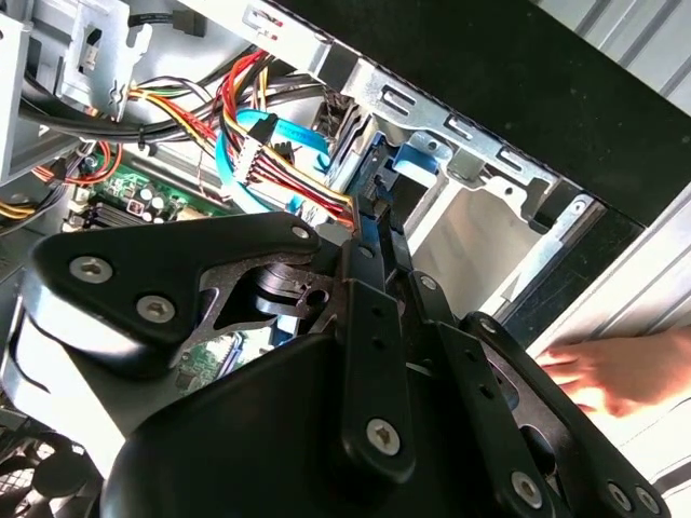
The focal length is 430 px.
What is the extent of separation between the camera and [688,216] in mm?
345

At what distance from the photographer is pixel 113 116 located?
24.3cm

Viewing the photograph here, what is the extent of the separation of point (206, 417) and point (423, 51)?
113mm

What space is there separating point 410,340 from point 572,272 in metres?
0.091

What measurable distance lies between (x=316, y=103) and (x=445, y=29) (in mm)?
176

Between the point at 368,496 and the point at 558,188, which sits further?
the point at 558,188

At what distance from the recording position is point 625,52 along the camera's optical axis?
28.5 centimetres

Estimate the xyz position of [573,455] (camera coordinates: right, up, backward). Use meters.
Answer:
(0.048, -0.041, -0.088)

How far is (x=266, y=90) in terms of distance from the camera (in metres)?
0.220

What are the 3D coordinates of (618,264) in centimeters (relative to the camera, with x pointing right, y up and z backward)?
(23.9, -0.7, -36.9)

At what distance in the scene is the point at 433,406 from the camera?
0.085m

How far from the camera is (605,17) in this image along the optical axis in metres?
0.275

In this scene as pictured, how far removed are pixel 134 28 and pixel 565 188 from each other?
0.223m

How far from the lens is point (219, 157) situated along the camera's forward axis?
16.3 centimetres

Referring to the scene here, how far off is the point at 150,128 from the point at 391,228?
182 mm

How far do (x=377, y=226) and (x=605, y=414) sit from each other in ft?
1.144

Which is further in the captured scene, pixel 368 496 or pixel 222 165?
pixel 222 165

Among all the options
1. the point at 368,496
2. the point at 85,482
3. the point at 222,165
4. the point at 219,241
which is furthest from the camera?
the point at 85,482

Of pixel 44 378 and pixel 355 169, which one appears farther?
pixel 355 169

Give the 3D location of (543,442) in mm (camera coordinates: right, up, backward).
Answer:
(44, -42, -94)

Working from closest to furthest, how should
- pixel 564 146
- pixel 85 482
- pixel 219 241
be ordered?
1. pixel 219 241
2. pixel 564 146
3. pixel 85 482

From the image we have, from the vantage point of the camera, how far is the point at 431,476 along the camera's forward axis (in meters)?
0.070

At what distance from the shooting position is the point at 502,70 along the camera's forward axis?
12.8cm
